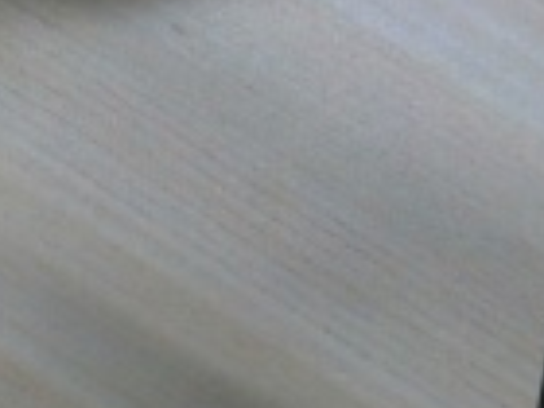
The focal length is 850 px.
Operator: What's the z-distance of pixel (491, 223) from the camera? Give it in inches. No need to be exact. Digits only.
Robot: 6
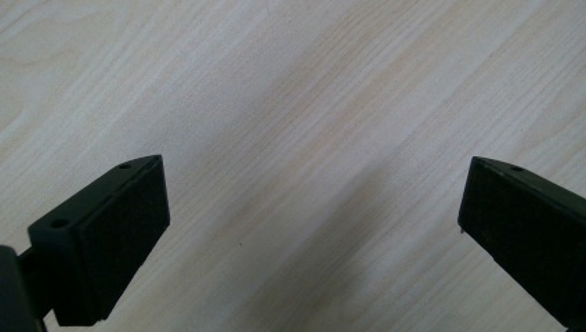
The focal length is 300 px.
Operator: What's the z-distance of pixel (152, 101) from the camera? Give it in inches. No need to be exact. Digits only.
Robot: 5
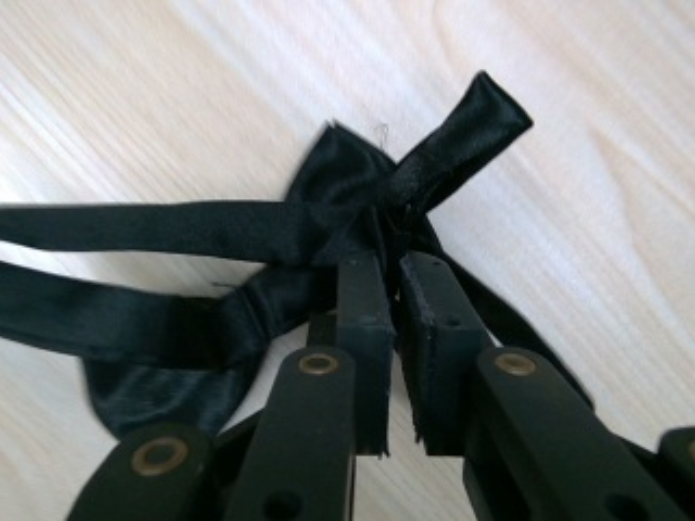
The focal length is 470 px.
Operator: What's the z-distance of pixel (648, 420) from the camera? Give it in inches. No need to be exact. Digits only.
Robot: 6
